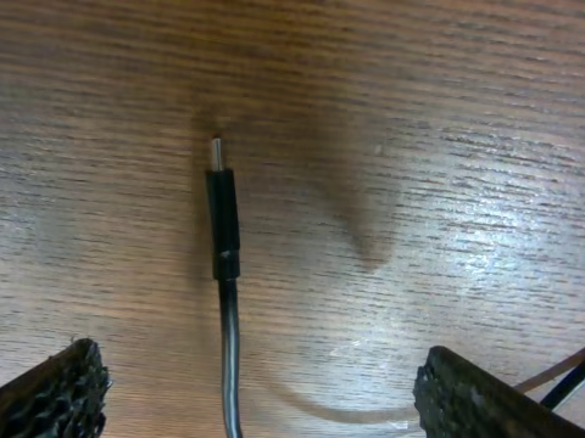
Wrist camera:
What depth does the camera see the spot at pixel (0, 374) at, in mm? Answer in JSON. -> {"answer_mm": 127}
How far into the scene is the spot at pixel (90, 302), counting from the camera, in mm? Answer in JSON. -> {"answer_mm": 114}
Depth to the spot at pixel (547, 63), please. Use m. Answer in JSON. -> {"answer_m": 0.088}
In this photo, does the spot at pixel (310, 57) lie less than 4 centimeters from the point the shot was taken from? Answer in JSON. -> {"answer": false}
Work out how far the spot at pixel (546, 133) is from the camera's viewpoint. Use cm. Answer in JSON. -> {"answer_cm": 9.6}
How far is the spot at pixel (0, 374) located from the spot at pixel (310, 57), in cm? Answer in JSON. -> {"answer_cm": 14.2}
